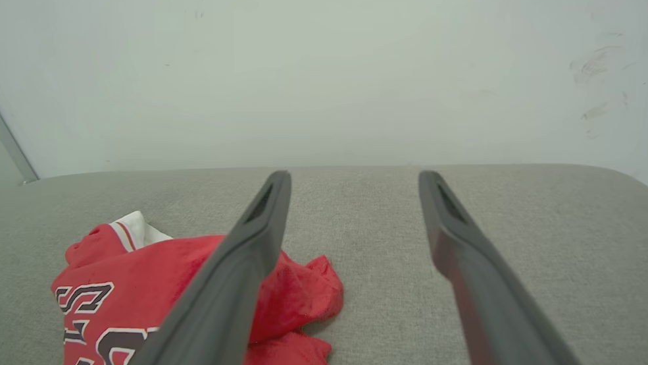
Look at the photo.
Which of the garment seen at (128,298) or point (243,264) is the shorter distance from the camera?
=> point (243,264)
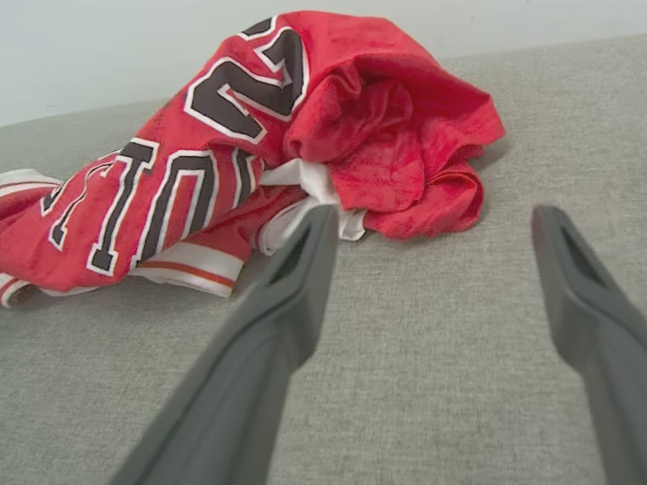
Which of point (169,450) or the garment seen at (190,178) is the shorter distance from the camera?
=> point (169,450)
